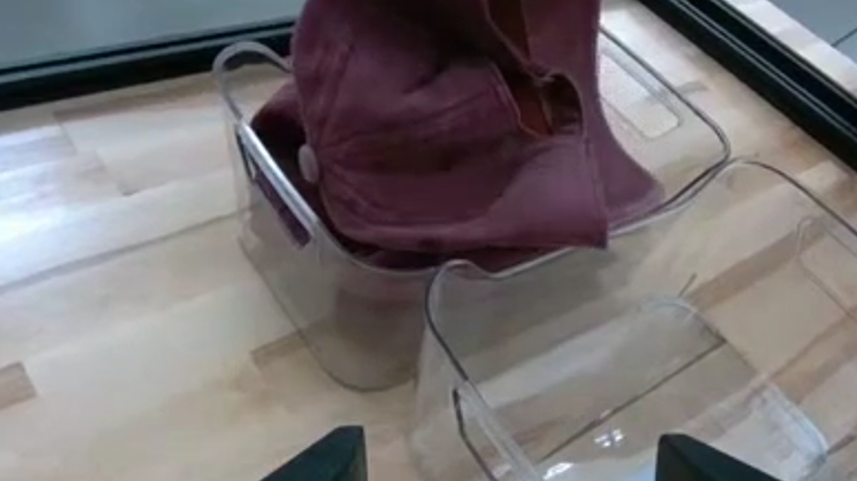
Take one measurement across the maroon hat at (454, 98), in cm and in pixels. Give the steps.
True size ≈ 16.8 cm
Edges: (273, 98), (599, 98)
Size in the image = 599 - 273 = 326 px
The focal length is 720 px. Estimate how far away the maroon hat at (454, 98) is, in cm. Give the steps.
Distance from the camera = focal length * true size / size in the image = 720 * 16.8 / 326 = 37.1 cm
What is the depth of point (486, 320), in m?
0.37
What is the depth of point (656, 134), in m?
0.59
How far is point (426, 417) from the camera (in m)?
0.38
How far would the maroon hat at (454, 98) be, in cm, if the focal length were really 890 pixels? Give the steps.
Distance from the camera = focal length * true size / size in the image = 890 * 16.8 / 326 = 45.9 cm
